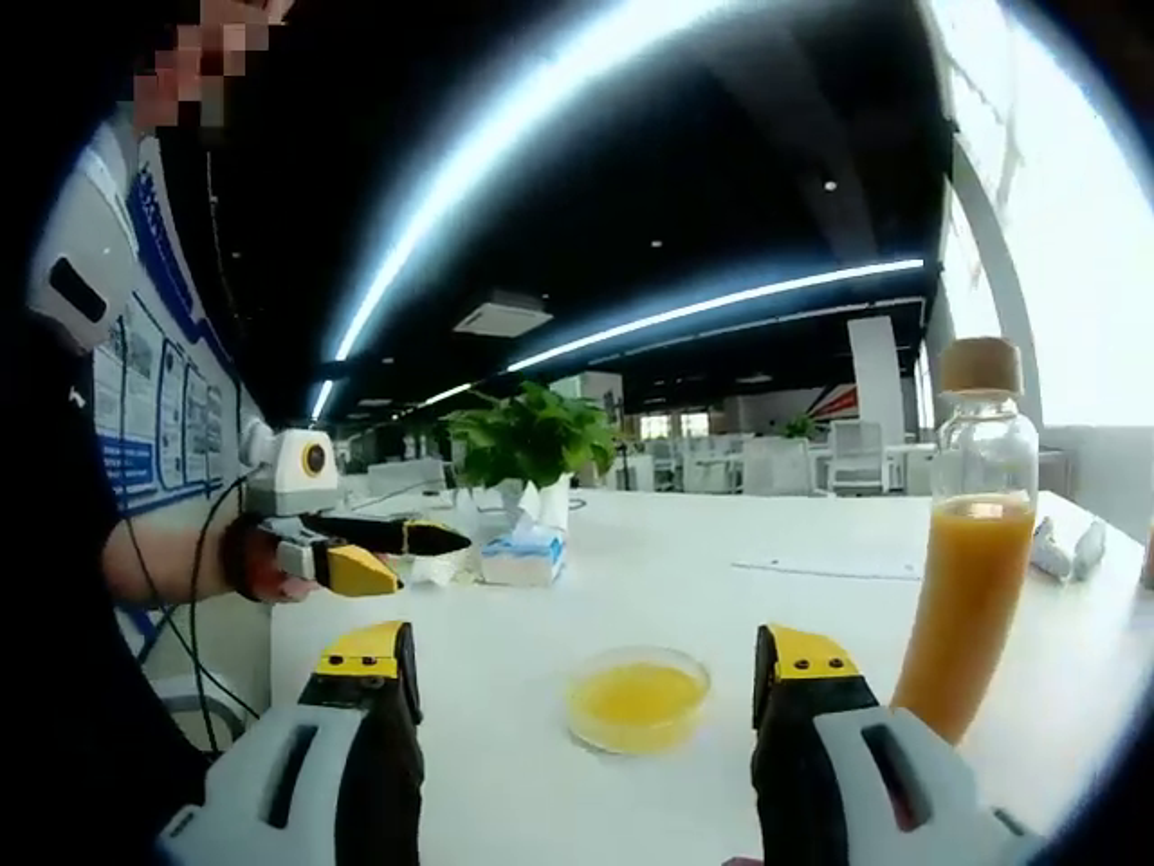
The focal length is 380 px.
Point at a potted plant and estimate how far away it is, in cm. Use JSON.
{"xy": [538, 433], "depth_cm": 69.5}
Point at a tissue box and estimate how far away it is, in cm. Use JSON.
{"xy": [534, 560], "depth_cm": 48.9}
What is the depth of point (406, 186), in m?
2.017
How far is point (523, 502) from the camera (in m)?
0.511
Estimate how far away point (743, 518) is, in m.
0.787
